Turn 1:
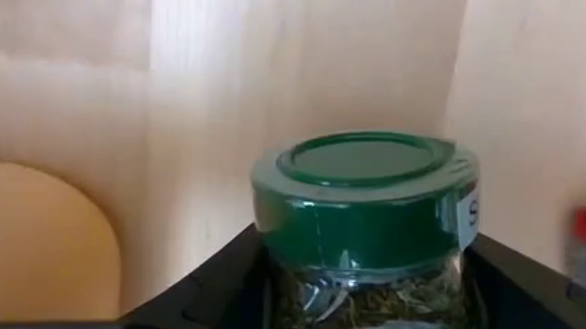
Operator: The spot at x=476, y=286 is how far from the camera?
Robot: Approx. 3.4 inches.
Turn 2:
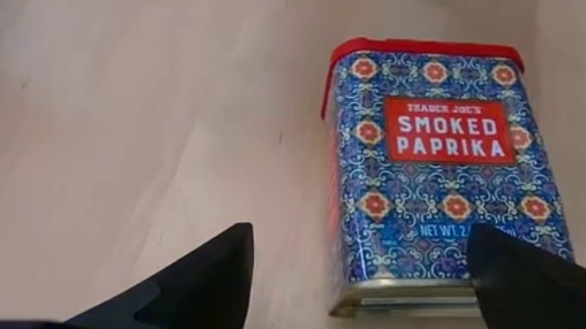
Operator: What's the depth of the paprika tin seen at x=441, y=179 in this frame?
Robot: Approx. 4.8 inches.
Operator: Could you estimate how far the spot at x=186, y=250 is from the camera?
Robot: Approx. 6.2 inches.
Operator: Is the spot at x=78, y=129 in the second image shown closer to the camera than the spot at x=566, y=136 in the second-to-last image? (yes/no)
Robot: No.
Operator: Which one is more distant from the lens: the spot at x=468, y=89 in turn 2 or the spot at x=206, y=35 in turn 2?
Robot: The spot at x=206, y=35 in turn 2.
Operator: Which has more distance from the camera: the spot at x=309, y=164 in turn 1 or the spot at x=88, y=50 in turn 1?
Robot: The spot at x=88, y=50 in turn 1.
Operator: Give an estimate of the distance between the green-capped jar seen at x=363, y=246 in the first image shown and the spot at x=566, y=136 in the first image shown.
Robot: Approx. 4.6 inches.
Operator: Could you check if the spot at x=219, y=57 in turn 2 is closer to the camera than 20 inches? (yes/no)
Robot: Yes.
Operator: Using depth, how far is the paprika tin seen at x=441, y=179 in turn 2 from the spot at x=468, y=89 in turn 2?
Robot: Approx. 1.4 inches.
